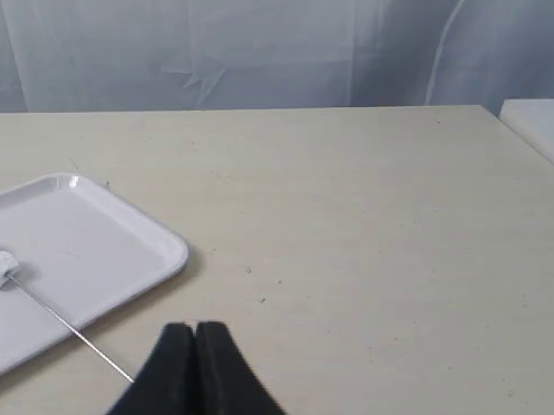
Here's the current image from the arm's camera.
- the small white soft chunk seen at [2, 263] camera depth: 421 mm
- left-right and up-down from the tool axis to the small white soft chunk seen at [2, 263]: 145 mm to the left; 109 mm down
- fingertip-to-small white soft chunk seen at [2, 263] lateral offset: 145 mm to the left
